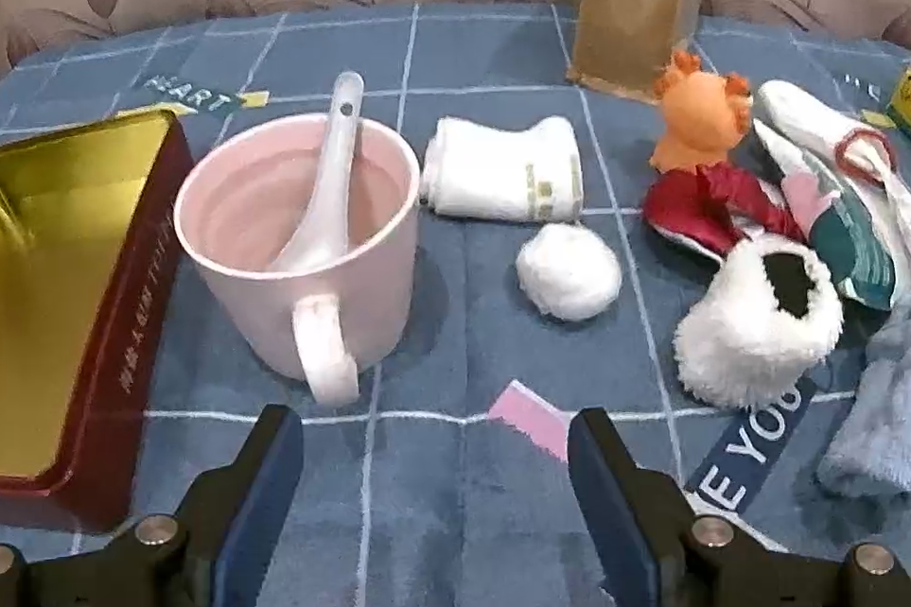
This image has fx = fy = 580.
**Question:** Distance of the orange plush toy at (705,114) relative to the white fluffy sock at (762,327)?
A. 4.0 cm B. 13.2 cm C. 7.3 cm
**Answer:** B

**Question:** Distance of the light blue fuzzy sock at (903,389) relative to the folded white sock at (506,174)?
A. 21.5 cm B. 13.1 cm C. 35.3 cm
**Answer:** A

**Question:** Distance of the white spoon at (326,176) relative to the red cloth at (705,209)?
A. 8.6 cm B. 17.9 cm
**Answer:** B

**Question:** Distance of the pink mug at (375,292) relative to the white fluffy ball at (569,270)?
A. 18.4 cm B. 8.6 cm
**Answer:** B

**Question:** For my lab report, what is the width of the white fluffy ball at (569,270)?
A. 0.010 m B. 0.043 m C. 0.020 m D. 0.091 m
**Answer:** B

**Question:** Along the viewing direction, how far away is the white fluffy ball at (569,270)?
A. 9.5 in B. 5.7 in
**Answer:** A

